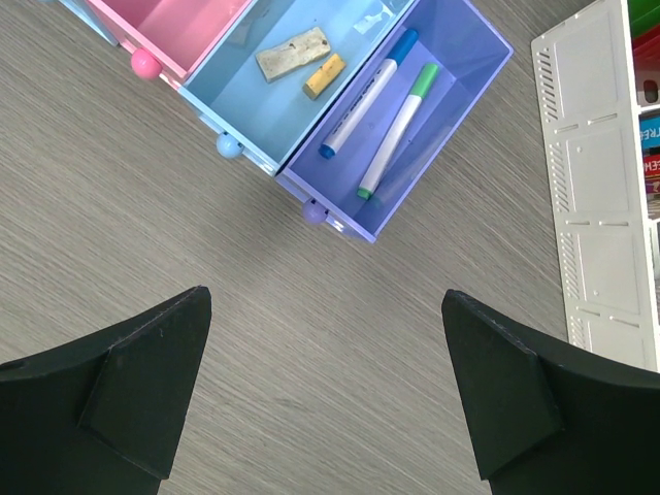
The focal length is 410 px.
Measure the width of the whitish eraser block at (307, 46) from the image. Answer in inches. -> My estimate is 0.9 in.
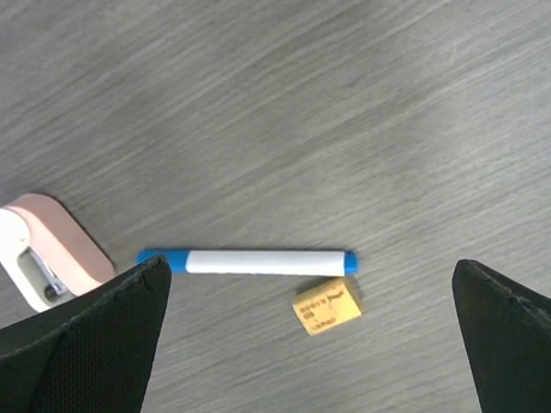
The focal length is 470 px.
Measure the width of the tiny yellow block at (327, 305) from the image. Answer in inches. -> My estimate is 0.9 in.
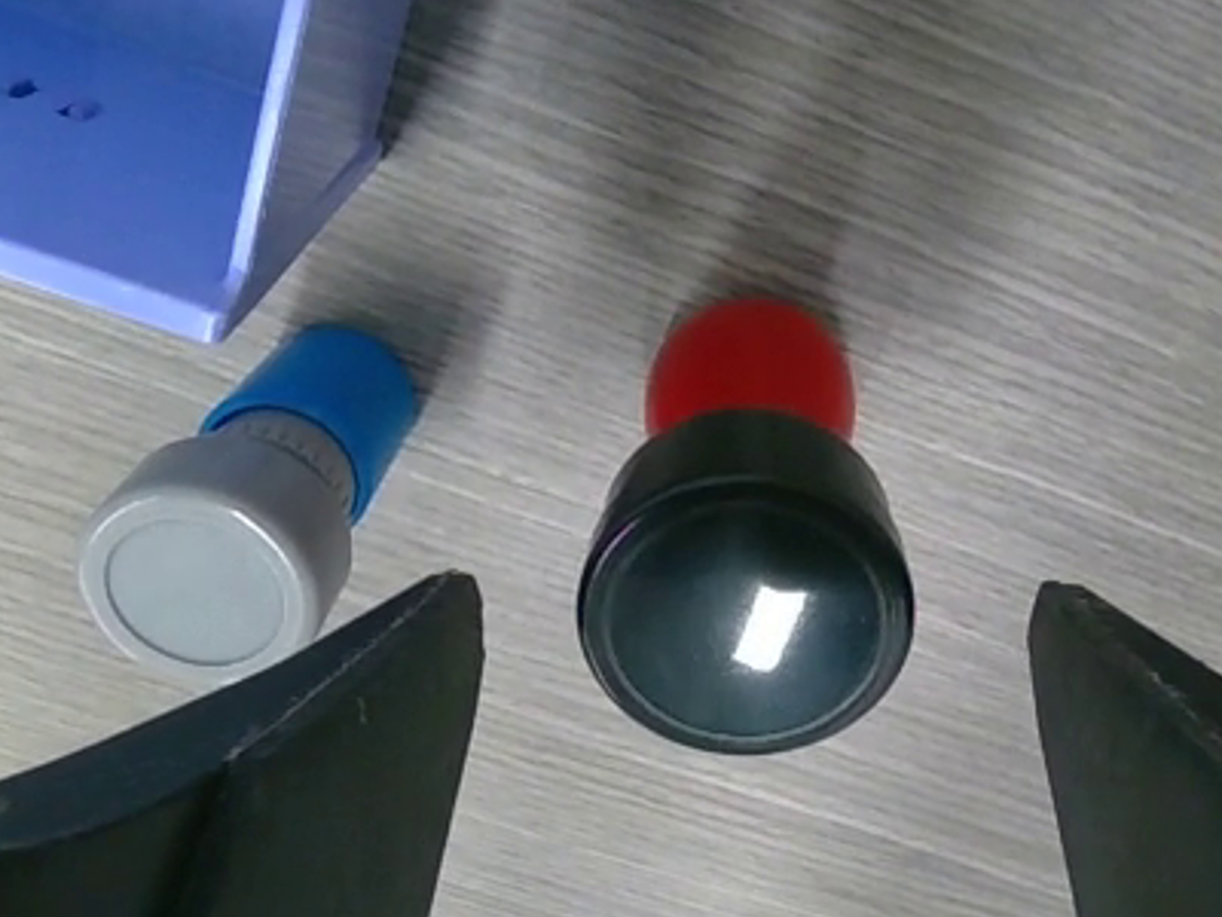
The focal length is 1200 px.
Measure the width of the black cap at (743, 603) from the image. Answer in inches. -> My estimate is 1.5 in.
